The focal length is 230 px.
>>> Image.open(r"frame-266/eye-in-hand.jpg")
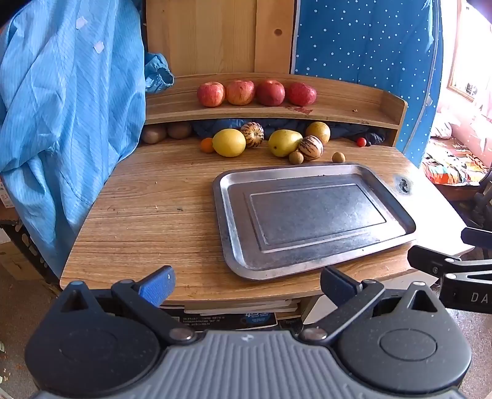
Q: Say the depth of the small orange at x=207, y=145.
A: 16.9 inches
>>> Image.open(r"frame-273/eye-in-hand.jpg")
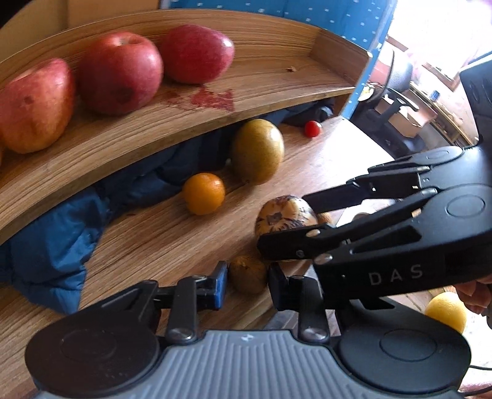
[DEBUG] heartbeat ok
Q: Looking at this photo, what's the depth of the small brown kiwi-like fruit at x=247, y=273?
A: 5.6 inches
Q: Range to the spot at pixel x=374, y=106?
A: 52.3 inches
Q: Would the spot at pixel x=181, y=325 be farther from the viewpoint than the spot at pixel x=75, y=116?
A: no
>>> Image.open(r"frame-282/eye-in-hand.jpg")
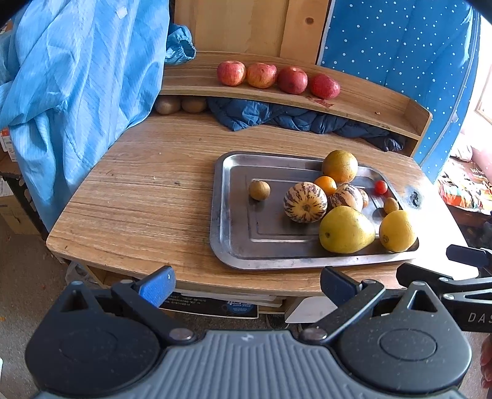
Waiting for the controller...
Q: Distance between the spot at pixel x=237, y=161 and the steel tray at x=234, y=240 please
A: 5.6 inches
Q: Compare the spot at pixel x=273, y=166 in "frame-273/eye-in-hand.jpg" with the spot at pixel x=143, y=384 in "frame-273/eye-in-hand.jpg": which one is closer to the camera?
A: the spot at pixel x=143, y=384 in "frame-273/eye-in-hand.jpg"
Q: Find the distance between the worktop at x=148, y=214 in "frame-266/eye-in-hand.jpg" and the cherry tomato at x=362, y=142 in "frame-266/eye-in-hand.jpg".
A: 19.4 inches
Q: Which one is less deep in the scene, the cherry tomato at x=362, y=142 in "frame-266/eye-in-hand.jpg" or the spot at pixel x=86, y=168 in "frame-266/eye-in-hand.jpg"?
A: the spot at pixel x=86, y=168 in "frame-266/eye-in-hand.jpg"
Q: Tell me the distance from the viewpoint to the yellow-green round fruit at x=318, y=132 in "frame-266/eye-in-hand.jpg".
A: 17.6 inches
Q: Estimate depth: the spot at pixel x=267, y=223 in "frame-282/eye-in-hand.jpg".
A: 11.0 inches
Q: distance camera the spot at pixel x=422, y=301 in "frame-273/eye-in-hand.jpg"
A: 7.5 inches
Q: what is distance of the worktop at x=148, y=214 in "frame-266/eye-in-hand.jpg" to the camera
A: 12.2 inches
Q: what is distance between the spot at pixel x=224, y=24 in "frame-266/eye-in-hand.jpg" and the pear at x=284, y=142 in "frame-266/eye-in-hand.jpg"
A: 13.0 inches
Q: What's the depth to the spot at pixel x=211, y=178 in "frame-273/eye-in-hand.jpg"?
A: 6.9 inches
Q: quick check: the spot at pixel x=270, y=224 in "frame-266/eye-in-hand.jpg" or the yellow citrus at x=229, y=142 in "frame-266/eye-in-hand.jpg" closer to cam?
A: the spot at pixel x=270, y=224 in "frame-266/eye-in-hand.jpg"
